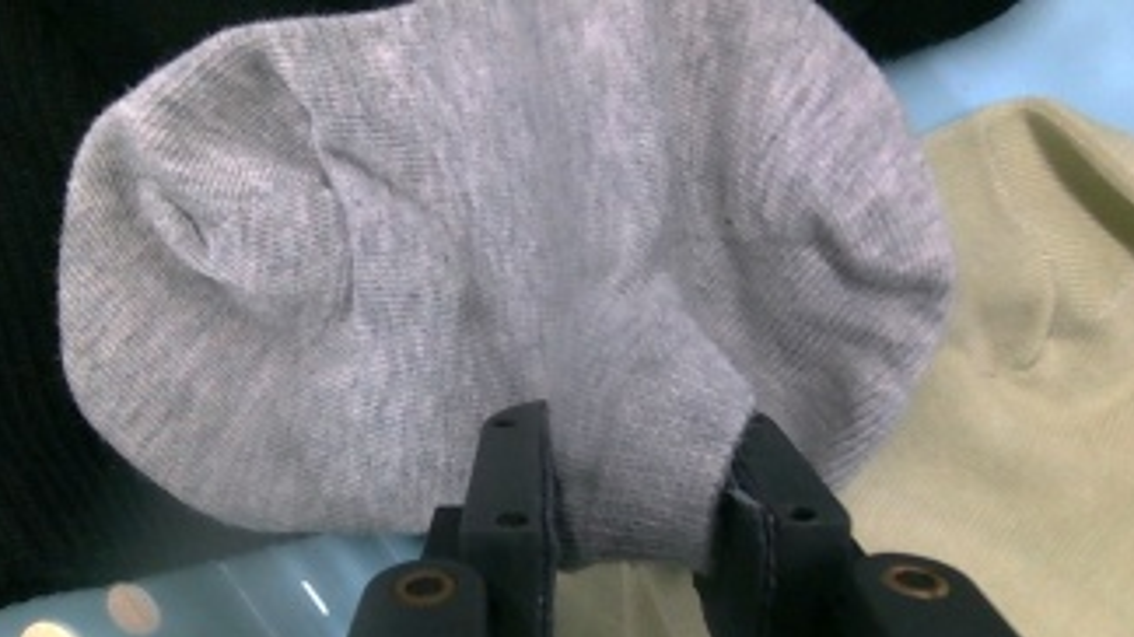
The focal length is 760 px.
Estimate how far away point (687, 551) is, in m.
0.086
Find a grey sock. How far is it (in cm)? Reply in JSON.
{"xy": [439, 211], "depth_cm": 9.5}
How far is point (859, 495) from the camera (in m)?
0.112
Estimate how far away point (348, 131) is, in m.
0.093
